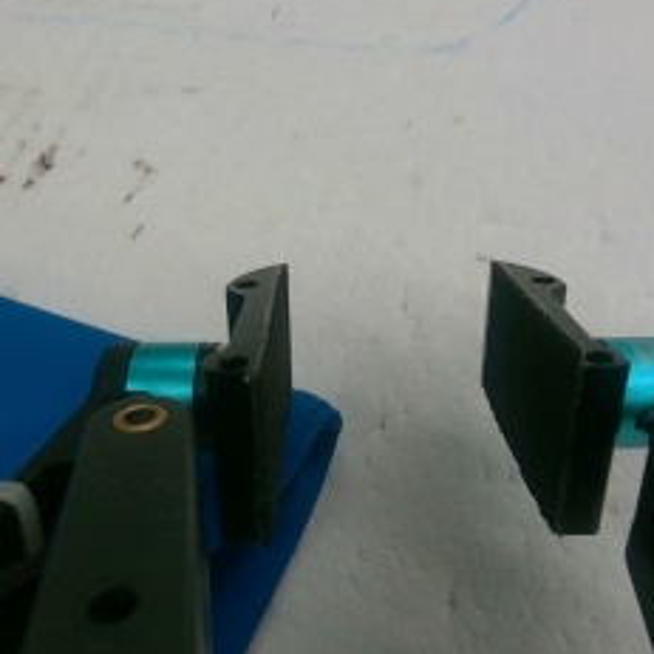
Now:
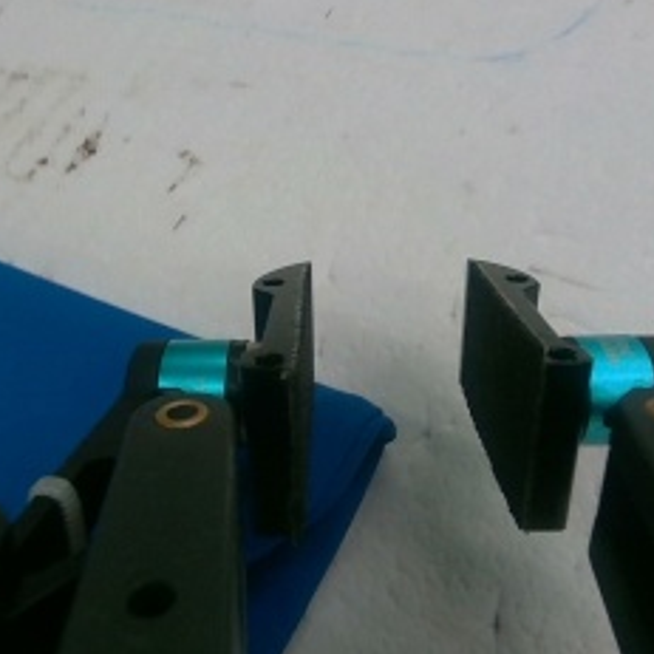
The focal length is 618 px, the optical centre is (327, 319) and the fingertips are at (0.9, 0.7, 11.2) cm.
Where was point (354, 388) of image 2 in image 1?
[309, 385]
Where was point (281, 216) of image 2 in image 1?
[235, 220]
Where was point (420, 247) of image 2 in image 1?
[370, 242]
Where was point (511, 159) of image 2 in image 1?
[456, 149]
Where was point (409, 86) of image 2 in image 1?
[355, 81]
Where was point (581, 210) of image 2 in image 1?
[525, 196]
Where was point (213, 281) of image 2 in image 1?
[172, 290]
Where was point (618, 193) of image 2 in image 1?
[560, 177]
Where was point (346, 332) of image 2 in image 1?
[302, 331]
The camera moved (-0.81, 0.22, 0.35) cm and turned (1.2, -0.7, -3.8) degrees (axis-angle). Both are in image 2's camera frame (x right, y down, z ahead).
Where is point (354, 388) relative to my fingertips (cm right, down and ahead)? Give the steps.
Same point in image 1: (309, 385)
Lens distortion: small
With the camera's turn undone = (309, 385) rotated by (-1.2, 0.7, 3.8) degrees = (312, 397)
Disparity in x = 312 - 354 = -42 px
Pixels from centre = 312 - 327 = -15 px
Depth = (focal length * move right - pixels from centre * move ahead) / disparity = (618 * (-0.81) - (-15) * 0.35) / (-42) = (-500.58 - (-5.25)) / (-42) = -495.33 / (-42) = 11.8 cm
Right of the camera = (x - centre x) * depth / focal length = (354 - 327) * 11.8 / 618 = 0.5 cm
Down from the camera = (y - centre y) * depth / focal length = (388 - 319) * 11.8 / 618 = 1.3 cm
From the fingertips = (right, down, depth) - fingertips = (0.5, 1.3, 11.8) - (0.9, 0.7, 11.2) = (-0.4, 0.6, 0.6) cm
If I closed now, would that point be between the fingertips? yes
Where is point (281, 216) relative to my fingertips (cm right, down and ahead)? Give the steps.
Same point in image 1: (235, 220)
Lens distortion: small
With the camera's turn undone = (235, 220) rotated by (-1.2, 0.7, 3.8) degrees = (249, 228)
Disparity in x = 249 - 281 = -32 px
Pixels from centre = 249 - 327 = -78 px
Depth = (focal length * move right - pixels from centre * move ahead) / disparity = (618 * (-0.81) - (-78) * 0.35) / (-32) = (-500.58 - (-27.3)) / (-32) = -473.28 / (-32) = 14.8 cm
Right of the camera = (x - centre x) * depth / focal length = (281 - 327) * 14.8 / 618 = -1.1 cm
Down from the camera = (y - centre y) * depth / focal length = (216 - 319) * 14.8 / 618 = -2.5 cm
From the fingertips = (right, down, depth) - fingertips = (-1.1, -2.5, 14.8) - (0.9, 0.7, 11.2) = (-2.0, -3.2, 3.6) cm
If I closed now, would that point be between the fingertips? no
